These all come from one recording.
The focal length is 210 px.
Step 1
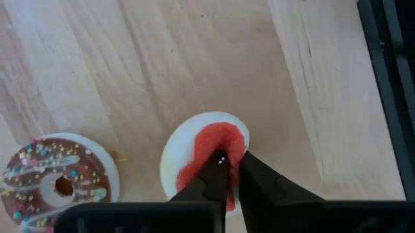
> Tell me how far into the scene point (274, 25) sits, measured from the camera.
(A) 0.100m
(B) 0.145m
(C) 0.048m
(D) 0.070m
A
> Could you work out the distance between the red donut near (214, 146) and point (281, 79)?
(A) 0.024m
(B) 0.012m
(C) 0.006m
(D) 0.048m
D
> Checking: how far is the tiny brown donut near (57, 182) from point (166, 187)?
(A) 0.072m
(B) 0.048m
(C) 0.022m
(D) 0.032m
B
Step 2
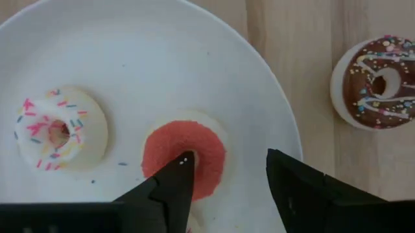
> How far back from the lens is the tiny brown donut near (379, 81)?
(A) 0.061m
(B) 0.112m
B
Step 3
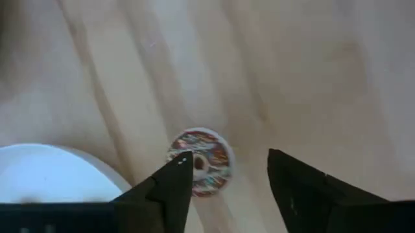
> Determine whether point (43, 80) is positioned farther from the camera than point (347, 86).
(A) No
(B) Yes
B
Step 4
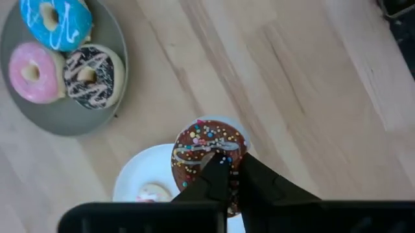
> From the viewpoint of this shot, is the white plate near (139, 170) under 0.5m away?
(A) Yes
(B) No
A
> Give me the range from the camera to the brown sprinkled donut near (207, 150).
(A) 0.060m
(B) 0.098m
B
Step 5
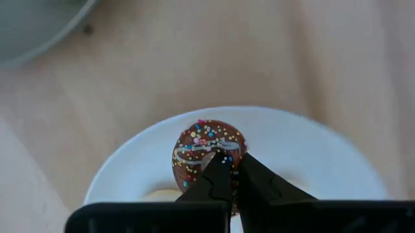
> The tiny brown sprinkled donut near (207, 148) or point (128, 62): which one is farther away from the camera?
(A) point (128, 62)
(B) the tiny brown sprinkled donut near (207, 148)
A
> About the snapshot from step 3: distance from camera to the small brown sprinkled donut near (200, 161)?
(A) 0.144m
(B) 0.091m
A
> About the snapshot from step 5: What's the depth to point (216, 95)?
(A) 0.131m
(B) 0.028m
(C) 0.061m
A
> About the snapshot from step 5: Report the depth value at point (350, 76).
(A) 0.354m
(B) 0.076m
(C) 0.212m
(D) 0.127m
D
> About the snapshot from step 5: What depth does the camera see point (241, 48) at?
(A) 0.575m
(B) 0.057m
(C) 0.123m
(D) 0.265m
C
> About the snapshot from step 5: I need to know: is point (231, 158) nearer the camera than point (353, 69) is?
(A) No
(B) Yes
B
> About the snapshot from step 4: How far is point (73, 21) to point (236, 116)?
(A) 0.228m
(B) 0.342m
A
